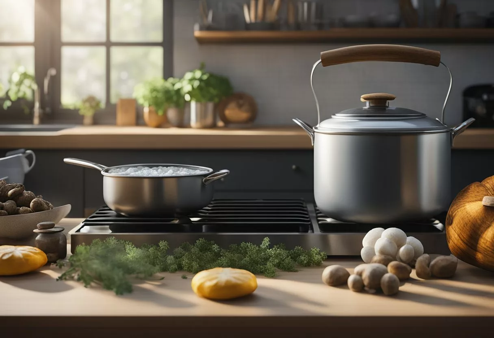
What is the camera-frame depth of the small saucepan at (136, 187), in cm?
95.7
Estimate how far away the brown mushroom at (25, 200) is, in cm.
103.4
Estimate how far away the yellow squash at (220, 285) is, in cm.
72.6
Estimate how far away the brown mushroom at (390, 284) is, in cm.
74.0
